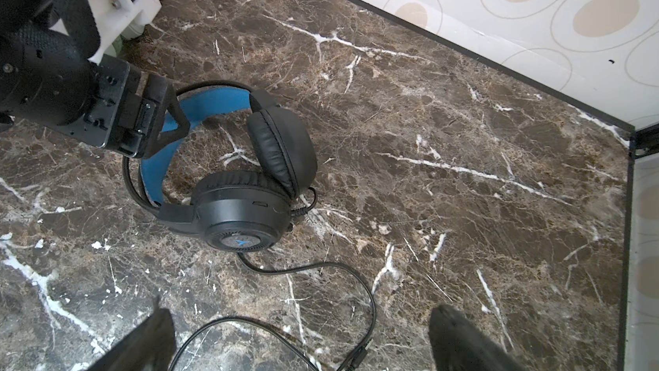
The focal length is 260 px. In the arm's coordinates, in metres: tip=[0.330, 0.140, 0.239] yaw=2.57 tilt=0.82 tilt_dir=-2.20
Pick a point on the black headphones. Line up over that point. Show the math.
Black headphones: at (239, 214)
Going straight down, the gripper lands at: (288, 288)
Offset right in the image ~ -0.045 m
Offset up in the image ~ 0.061 m
Image right, in the arm's axes = (cos(yaw), sin(yaw)) = (cos(2.57), sin(2.57)) = (-0.841, 0.541)
Image up, in the arm's axes = (-sin(yaw), cos(yaw)) = (-0.541, -0.841)
Move = offset right * image right + offset up * image up = -0.045 * (-0.841, 0.541) + 0.061 * (-0.541, -0.841) = (0.005, -0.076) m
Target = tip + move = (0.330, 0.140) + (0.005, -0.076) = (0.335, 0.064) m
Length of the move = sqrt(0.005**2 + (-0.076)**2) = 0.076 m
Lined up already (within 0.02 m)? 0.076 >= 0.02, so no
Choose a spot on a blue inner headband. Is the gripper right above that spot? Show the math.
Blue inner headband: at (218, 101)
Going straight down, the gripper lands at: (288, 288)
Offset right in the image ~ -0.095 m
Offset up in the image ~ 0.214 m
Image right, in the arm's axes = (cos(yaw), sin(yaw)) = (cos(2.57), sin(2.57)) = (-0.841, 0.541)
Image up, in the arm's axes = (-sin(yaw), cos(yaw)) = (-0.541, -0.841)
Move = offset right * image right + offset up * image up = -0.095 * (-0.841, 0.541) + 0.214 * (-0.541, -0.841) = (-0.036, -0.231) m
Target = tip + move = (0.330, 0.140) + (-0.036, -0.231) = (0.294, -0.091) m
Length of the move = sqrt((-0.036)**2 + (-0.231)**2) = 0.234 m
Lined up (within 0.02 m)? 0.234 >= 0.02, so no
